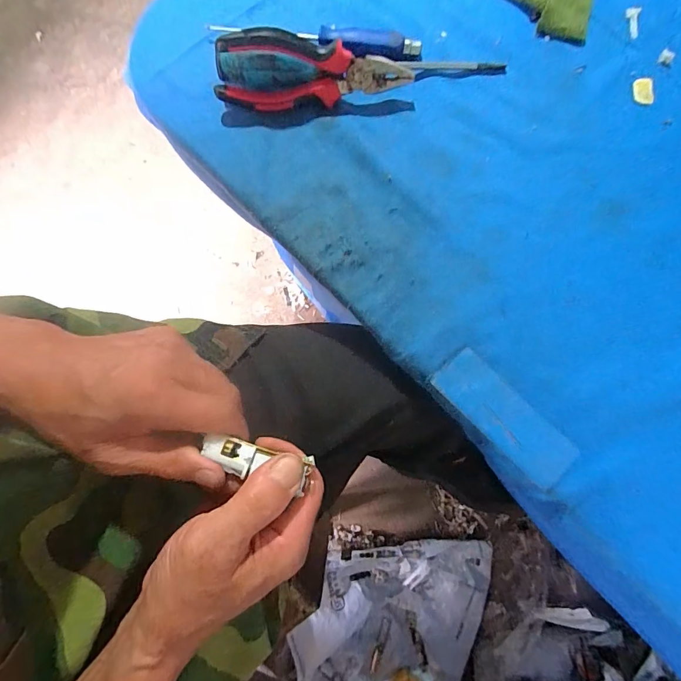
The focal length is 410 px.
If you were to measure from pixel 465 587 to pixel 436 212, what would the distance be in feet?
2.773

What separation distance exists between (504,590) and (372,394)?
30.23 inches

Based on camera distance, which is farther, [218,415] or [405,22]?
[405,22]

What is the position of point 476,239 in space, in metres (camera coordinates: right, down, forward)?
(0.113, -0.084, 0.339)

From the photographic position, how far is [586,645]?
0.765 m

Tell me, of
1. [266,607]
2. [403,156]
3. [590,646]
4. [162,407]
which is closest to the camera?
[162,407]

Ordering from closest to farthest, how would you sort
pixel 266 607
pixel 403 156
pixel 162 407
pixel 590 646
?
1. pixel 162 407
2. pixel 266 607
3. pixel 403 156
4. pixel 590 646

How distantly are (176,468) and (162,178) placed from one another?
1.061 m

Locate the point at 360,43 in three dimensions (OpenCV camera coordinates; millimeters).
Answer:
(17, -263, 360)

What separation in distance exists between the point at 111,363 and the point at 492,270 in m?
0.283

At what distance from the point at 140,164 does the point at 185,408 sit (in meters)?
1.075

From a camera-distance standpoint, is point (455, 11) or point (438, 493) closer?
point (455, 11)

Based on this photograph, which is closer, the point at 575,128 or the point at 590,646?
the point at 575,128

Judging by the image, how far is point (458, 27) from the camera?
38.0 centimetres

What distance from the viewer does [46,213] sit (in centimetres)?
107.1

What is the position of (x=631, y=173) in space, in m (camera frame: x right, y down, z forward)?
(0.251, -0.144, 0.351)

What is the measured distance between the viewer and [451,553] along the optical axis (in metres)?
0.861

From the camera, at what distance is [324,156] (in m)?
0.356

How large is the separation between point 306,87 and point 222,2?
13.9cm

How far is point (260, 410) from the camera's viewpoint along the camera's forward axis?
13.75 inches

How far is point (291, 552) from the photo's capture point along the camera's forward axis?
237mm

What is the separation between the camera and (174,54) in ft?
1.241

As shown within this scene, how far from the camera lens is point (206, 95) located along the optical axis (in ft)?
1.216
